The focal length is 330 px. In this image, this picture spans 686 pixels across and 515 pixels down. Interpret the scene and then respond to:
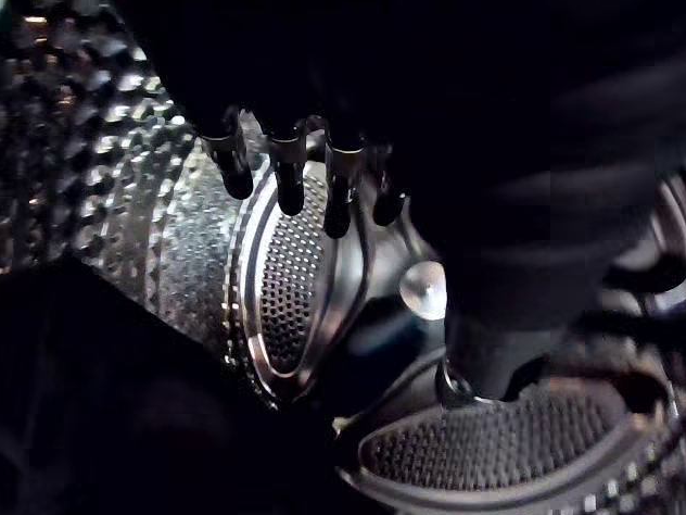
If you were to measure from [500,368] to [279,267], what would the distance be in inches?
17.61

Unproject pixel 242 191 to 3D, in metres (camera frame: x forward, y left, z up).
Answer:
(0.158, 0.048, 0.031)

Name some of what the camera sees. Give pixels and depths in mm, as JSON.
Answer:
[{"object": "perforated steel drum", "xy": [289, 291], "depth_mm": 504}]

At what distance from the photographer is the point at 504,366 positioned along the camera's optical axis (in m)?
0.08

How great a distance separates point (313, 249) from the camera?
0.50 metres

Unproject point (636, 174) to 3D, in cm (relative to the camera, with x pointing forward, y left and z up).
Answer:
(4.6, -4.2, 1.2)

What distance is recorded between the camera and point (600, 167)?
4.5 cm

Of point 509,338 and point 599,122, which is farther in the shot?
point 509,338

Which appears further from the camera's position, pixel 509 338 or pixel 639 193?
pixel 509 338

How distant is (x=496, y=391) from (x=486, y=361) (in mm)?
19

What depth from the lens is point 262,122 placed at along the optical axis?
3.48 inches

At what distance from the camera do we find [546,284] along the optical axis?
6.1 centimetres

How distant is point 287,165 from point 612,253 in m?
0.12

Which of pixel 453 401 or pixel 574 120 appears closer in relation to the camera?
pixel 574 120

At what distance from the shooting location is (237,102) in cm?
7.7

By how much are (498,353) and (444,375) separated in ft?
0.14

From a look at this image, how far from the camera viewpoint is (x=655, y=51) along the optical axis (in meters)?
0.04

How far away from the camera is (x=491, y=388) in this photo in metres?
0.09
